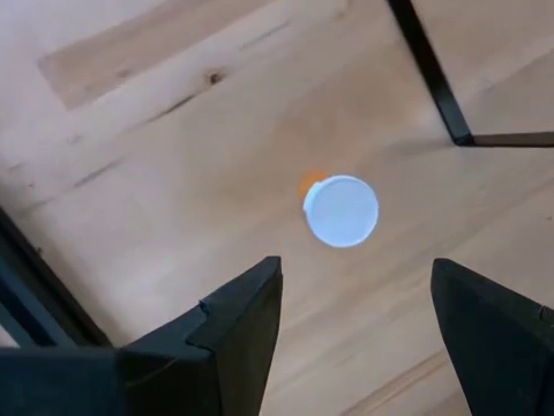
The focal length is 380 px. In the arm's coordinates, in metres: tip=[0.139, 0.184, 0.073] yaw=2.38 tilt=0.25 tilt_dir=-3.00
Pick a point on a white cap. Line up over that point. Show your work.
White cap: pixel (342, 202)
Spot straight below the gripper: (324, 224)
Error right in the picture ≈ -0.001 m
Error up in the picture ≈ 0.018 m
Picture right, in the arm's axes = (cos(yaw), sin(yaw)) = (cos(2.38), sin(2.38)) = (-0.724, 0.690)
Picture up, in the arm's axes = (-sin(yaw), cos(yaw)) = (-0.690, -0.724)
Move = error right * picture right + error up * picture up = -0.001 * (-0.724, 0.690) + 0.018 * (-0.690, -0.724) = (-0.012, -0.014) m
New position = tip + move = (0.139, 0.184) + (-0.012, -0.014) = (0.127, 0.170) m
Distance to move = sqrt((-0.012)^2 + (-0.014)^2) = 0.018 m
Already lined up (within 0.02 m)? 0.018 < 0.02, so yes
